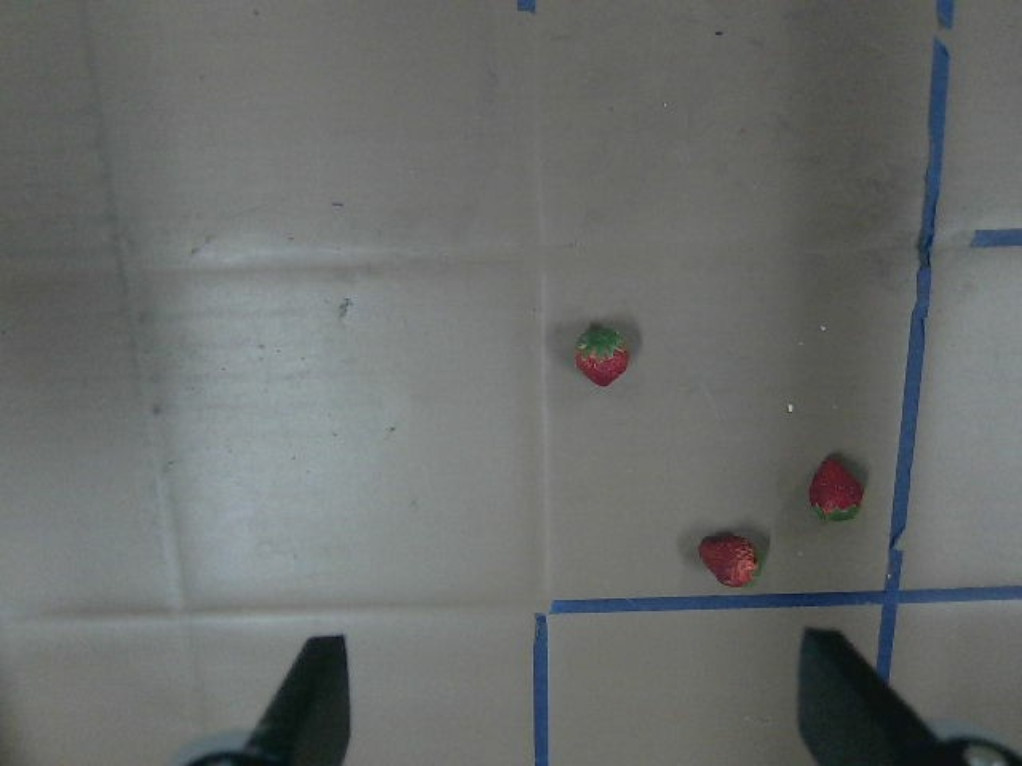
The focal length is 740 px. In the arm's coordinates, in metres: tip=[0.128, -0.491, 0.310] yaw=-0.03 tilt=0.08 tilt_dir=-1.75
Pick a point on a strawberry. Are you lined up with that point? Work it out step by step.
Strawberry: at (601, 351)
Spot straight below the gripper: (540, 390)
Offset right in the image ~ 0.035 m
Offset up in the image ~ 0.027 m
Image right, in the arm's axes = (cos(yaw), sin(yaw)) = (cos(-0.03), sin(-0.03)) = (1.000, -0.030)
Image up, in the arm's axes = (-sin(yaw), cos(yaw)) = (0.030, 1.000)
Move = offset right * image right + offset up * image up = 0.035 * (1.000, -0.030) + 0.027 * (0.030, 1.000) = (0.036, 0.026) m
New position = tip + move = (0.128, -0.491) + (0.036, 0.026) = (0.164, -0.465) m
Distance to move = sqrt(0.036**2 + 0.026**2) = 0.044 m
Lined up (within 0.02 m)? 0.044 >= 0.02, so no
